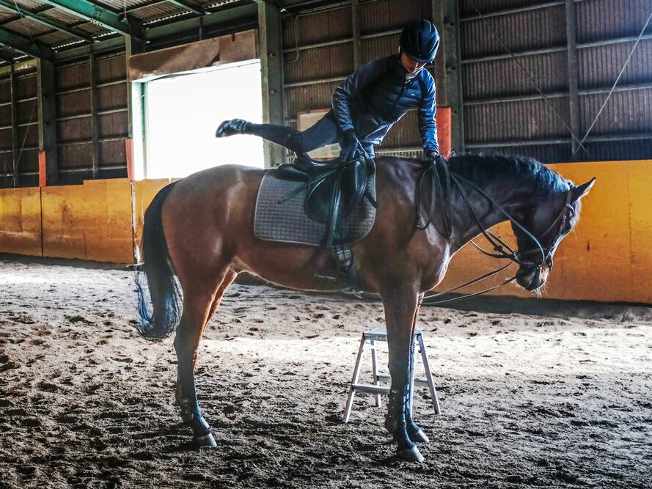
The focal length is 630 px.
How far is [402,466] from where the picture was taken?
10.1 ft

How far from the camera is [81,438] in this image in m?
3.45

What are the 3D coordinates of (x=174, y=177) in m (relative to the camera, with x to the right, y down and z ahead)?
(-3.14, -1.39, 13.05)

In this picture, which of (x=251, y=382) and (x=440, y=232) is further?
(x=251, y=382)

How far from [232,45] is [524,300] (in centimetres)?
780

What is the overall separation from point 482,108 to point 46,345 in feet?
24.8

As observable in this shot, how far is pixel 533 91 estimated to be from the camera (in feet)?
32.5

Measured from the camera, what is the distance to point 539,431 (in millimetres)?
3565

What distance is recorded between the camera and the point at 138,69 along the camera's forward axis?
1413cm

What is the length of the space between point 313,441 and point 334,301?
5.34 meters

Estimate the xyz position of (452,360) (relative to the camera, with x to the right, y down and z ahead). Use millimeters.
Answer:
(1077, 990, 5440)

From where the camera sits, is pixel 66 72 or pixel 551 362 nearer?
pixel 551 362

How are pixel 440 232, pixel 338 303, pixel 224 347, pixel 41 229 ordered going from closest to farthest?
pixel 440 232, pixel 224 347, pixel 338 303, pixel 41 229

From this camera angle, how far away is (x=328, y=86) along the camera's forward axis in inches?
469

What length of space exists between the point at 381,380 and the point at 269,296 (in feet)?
16.9

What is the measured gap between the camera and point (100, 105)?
51.2 ft

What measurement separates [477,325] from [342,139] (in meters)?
4.01

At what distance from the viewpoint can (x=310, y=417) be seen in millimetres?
3837

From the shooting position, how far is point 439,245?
11.2 ft

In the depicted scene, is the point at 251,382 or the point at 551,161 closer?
the point at 251,382

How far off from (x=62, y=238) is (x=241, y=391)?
11.2 m

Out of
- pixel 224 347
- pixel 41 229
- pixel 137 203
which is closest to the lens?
pixel 224 347

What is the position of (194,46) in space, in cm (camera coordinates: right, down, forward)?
(-274, -413, 1318)
